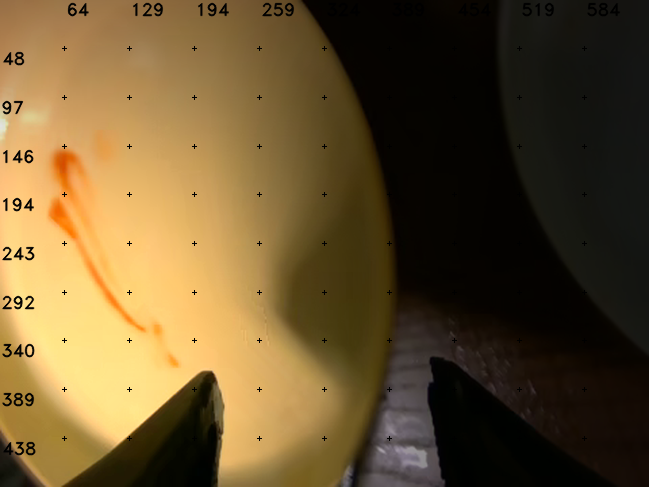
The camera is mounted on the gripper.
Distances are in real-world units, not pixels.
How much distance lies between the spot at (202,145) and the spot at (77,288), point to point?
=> 7.5 cm.
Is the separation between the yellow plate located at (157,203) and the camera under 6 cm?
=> No.
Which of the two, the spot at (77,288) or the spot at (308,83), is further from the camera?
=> The spot at (77,288).
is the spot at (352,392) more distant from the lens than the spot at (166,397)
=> No.
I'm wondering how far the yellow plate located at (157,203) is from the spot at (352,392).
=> 8.4 cm.
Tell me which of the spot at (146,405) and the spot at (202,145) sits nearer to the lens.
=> The spot at (202,145).
